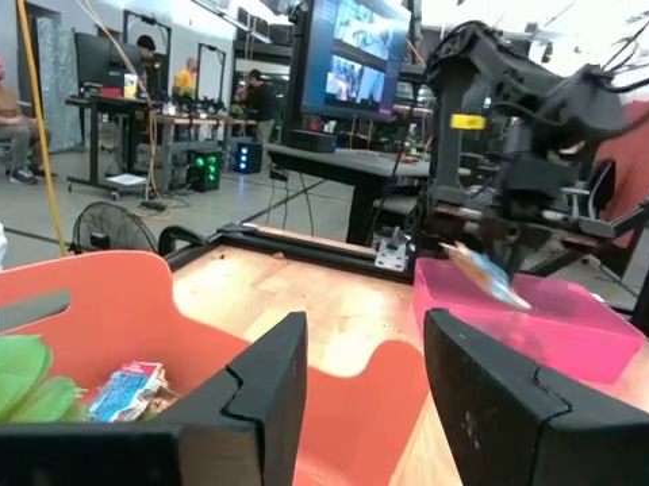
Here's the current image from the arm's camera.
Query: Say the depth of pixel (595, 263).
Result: Approx. 142.3 inches
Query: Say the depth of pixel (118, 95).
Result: Approx. 156.1 inches
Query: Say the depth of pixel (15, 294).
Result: Approx. 11.7 inches
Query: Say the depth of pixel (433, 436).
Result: Approx. 15.5 inches
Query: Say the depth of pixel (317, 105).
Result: Approx. 51.2 inches
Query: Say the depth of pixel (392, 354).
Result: Approx. 11.6 inches
